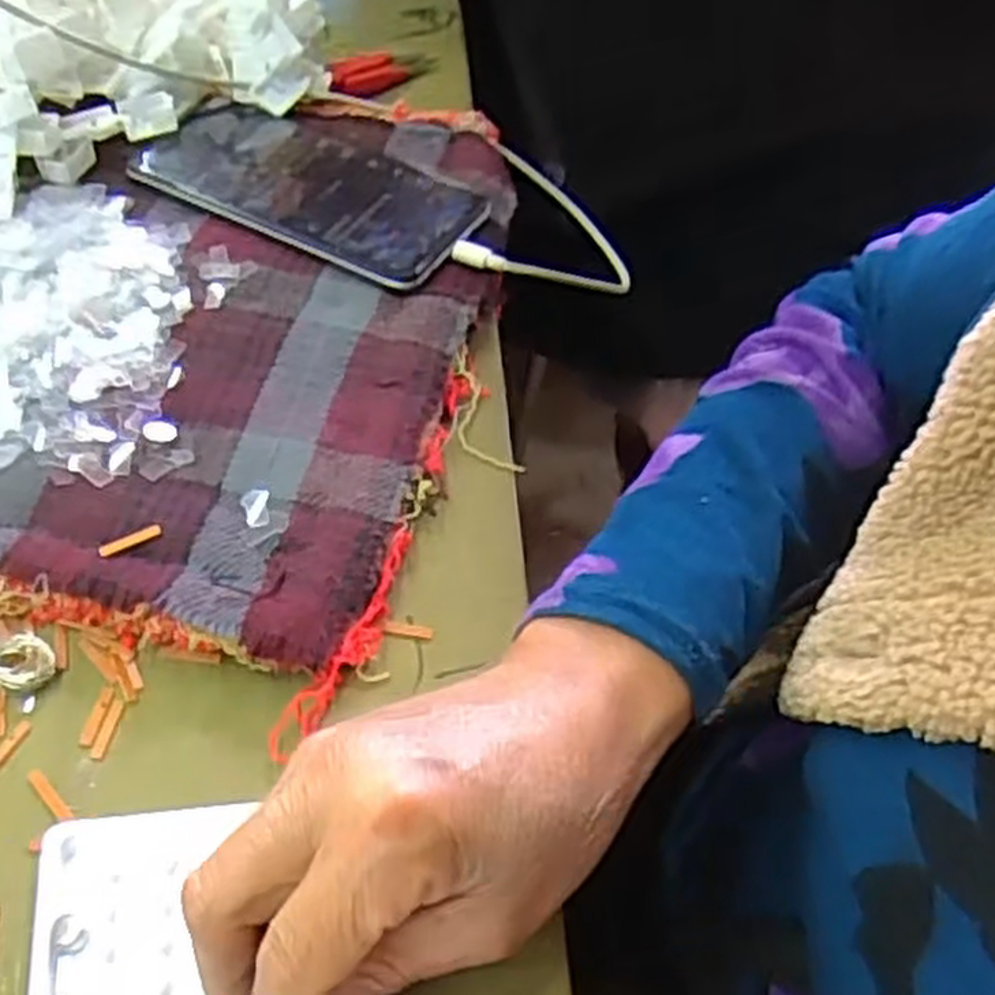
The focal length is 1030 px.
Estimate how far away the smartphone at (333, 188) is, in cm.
48.3
